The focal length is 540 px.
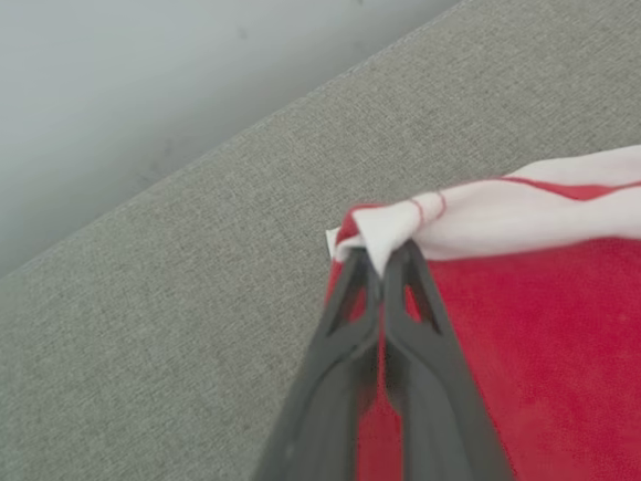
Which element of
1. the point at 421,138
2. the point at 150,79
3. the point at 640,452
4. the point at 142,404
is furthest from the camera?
the point at 150,79

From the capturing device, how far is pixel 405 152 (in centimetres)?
20.8

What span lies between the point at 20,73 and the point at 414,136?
201 millimetres

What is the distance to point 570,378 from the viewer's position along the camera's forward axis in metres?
0.170

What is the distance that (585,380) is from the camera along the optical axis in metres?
0.170

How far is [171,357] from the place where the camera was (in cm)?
19.2

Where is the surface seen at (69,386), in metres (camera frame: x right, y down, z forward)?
(-0.085, 0.049, 0.197)

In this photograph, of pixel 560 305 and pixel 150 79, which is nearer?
pixel 560 305

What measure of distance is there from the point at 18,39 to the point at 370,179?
0.608ft

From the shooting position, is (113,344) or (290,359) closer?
(290,359)

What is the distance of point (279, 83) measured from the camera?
365mm

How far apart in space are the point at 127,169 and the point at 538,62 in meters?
0.263

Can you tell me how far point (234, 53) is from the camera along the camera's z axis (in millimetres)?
328

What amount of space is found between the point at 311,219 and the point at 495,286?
2.79 inches

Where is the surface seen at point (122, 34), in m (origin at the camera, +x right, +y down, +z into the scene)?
(-0.103, -0.107, 0.283)

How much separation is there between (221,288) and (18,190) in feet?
0.665

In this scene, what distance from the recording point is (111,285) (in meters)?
0.212

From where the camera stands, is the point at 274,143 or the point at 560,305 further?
the point at 274,143

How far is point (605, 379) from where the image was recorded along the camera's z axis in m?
0.169

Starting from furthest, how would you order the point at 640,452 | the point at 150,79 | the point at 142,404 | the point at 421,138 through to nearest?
the point at 150,79
the point at 421,138
the point at 142,404
the point at 640,452

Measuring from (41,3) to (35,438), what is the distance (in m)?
0.187

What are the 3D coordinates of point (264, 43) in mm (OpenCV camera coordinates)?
(-35, -122, 332)

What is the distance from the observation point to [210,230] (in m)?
0.213
